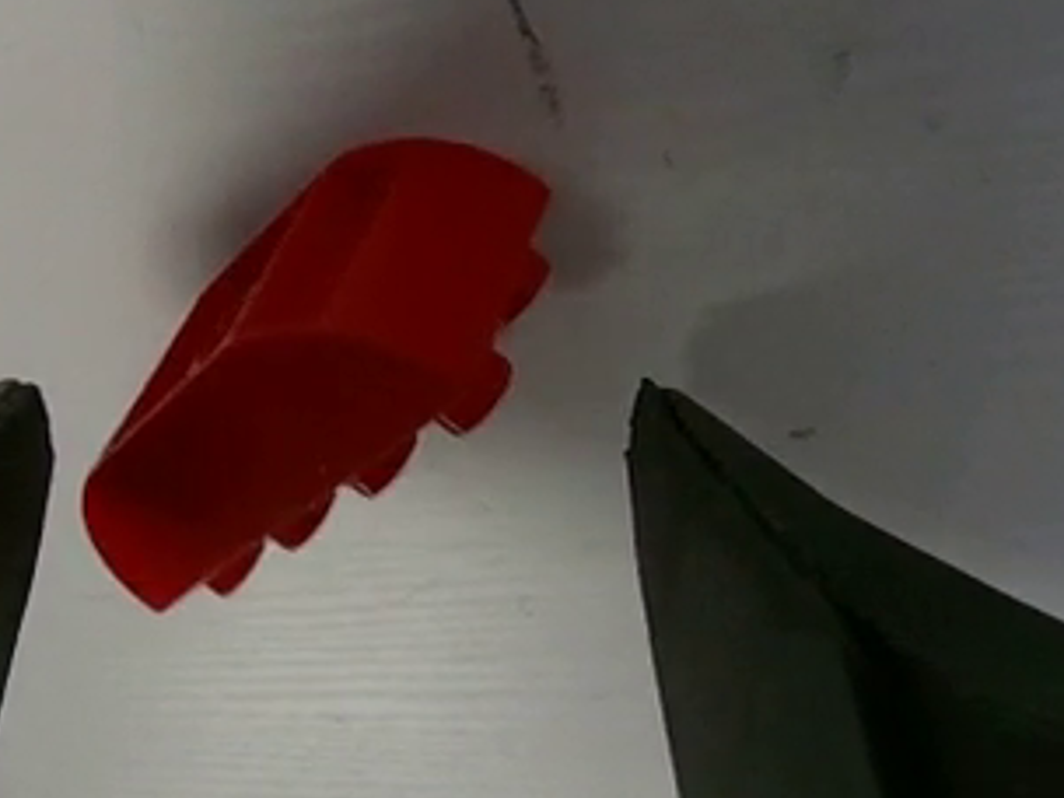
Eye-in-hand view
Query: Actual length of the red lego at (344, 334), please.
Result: Roughly 2.7 in.
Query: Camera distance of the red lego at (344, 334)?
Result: Roughly 5.0 in.
